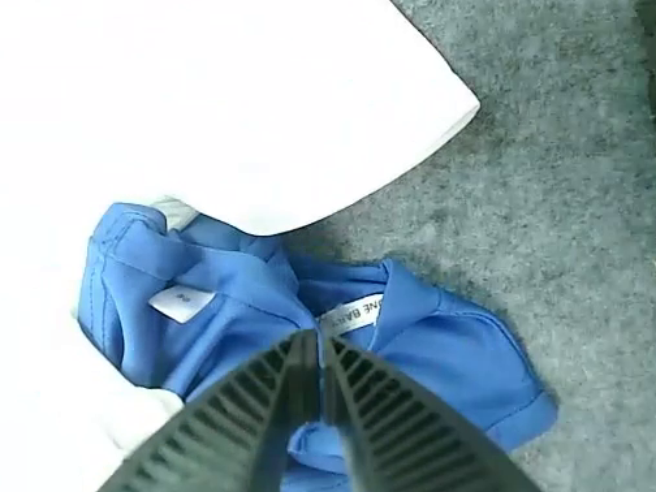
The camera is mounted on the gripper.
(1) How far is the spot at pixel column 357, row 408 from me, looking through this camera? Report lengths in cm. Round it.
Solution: 10 centimetres
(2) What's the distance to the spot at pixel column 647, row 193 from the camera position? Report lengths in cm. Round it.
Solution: 20 centimetres
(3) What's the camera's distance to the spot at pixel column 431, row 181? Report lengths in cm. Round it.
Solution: 22 centimetres
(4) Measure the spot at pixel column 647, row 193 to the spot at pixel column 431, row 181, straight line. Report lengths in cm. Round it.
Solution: 7 centimetres
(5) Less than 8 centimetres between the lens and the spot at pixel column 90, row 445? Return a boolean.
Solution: false
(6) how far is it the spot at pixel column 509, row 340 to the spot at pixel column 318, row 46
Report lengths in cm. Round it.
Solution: 13 centimetres
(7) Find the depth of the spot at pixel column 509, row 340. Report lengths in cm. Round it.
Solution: 21 centimetres
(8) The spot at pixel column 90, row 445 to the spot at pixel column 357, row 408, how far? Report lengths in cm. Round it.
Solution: 12 centimetres
